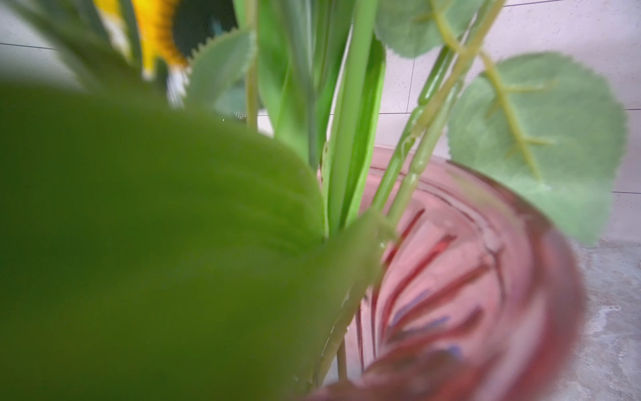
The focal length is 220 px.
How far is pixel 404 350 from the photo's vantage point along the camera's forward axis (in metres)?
0.08

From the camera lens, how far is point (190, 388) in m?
0.05

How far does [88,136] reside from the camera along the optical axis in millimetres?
35

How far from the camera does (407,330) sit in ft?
0.42

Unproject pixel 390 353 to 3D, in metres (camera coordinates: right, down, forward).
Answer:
(0.036, 0.067, 0.107)

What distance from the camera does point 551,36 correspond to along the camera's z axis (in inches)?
12.78

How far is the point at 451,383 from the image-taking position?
100mm

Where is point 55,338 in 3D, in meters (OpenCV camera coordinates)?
(-0.035, 0.017, 0.030)

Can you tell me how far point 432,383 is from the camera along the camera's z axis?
0.06 metres

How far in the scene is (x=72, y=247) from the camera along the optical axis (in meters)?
0.03

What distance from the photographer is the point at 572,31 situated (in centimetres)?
31.6

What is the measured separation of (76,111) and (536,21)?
51.4 centimetres

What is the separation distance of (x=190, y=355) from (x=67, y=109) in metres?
0.04

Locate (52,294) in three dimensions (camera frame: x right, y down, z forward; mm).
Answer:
(-36, 12, 31)

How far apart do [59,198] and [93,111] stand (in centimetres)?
1.4
